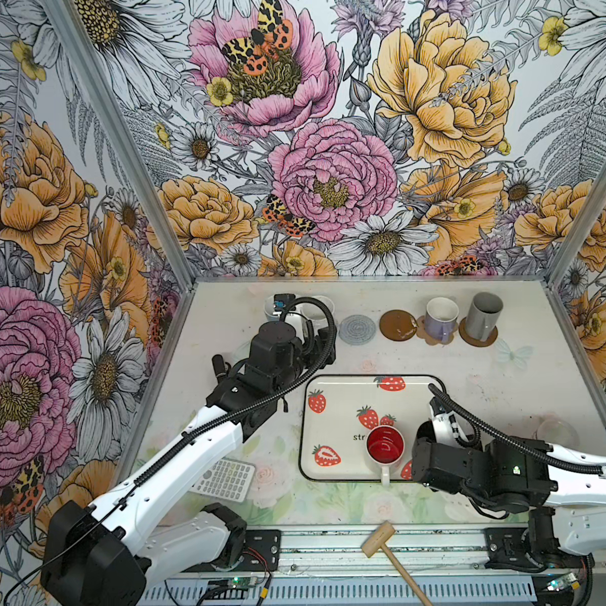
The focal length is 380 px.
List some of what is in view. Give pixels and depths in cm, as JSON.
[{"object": "wooden mallet", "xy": [379, 539], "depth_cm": 75.0}]
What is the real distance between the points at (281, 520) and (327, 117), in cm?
90.0
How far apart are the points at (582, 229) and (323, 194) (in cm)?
75.2
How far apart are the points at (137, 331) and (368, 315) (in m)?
0.633
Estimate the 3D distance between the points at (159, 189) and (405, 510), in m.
1.011
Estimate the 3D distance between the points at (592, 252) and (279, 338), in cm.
97.5
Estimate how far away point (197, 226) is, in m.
1.137
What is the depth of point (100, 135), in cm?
86.2
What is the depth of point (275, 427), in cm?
92.8
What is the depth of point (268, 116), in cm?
90.6
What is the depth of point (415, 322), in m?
1.129
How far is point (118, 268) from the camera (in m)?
0.925
